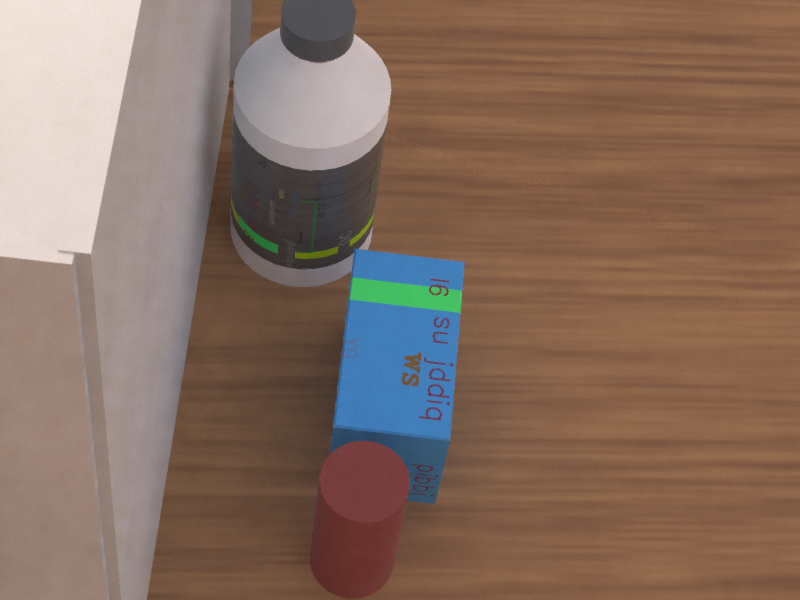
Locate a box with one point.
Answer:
(401, 361)

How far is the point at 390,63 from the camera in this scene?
94.6 cm

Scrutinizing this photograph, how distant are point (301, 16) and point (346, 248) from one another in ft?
0.44

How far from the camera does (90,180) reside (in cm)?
49.7

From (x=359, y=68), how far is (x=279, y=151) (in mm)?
48

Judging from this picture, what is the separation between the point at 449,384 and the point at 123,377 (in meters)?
0.21

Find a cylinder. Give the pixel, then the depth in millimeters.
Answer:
(358, 518), 731 millimeters

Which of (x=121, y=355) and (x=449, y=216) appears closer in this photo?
(x=121, y=355)

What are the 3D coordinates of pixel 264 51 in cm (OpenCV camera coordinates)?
(-5.6, -10.2, 78.4)

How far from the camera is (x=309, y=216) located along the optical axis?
2.703 feet

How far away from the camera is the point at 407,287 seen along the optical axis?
2.644 feet

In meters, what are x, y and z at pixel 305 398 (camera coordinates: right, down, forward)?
(-0.042, 0.044, 0.841)

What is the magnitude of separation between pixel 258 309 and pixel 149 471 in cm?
15.1

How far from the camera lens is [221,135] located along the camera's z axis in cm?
91.3

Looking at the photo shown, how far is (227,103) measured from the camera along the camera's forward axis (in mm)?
924

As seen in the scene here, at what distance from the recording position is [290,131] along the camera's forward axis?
0.78m

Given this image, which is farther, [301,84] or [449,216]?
[449,216]

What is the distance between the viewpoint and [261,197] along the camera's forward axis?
822 mm

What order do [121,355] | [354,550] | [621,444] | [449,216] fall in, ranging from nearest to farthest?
[121,355], [354,550], [621,444], [449,216]
